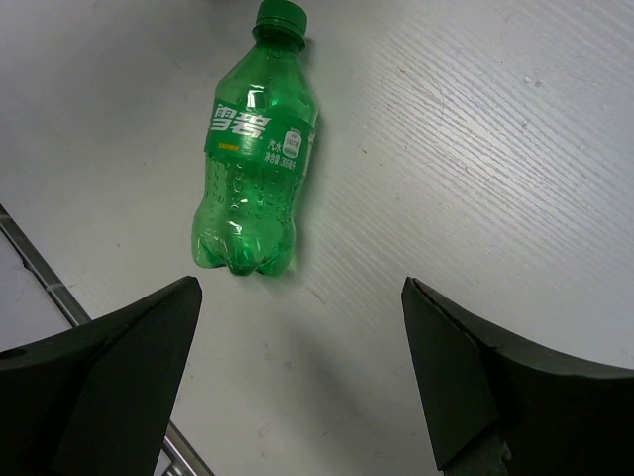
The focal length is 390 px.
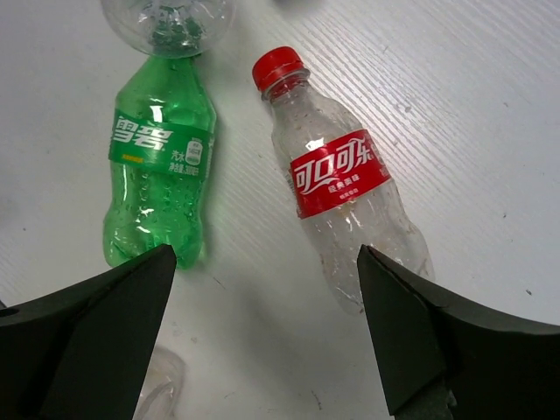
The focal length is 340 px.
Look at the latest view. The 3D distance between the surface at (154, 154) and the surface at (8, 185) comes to 180 mm.
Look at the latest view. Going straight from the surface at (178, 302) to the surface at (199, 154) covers 122 mm.
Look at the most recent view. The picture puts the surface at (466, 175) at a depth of 216 mm.
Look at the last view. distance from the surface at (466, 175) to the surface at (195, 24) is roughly 184 mm
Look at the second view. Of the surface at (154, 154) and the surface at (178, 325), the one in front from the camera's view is the surface at (154, 154).
